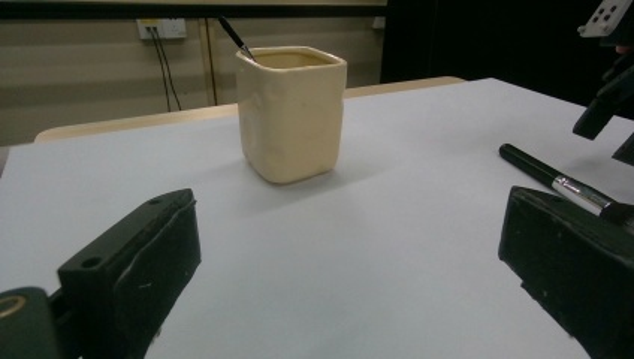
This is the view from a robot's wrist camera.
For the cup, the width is 9.3 cm.
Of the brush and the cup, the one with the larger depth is the brush.
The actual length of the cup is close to 13.5 cm.
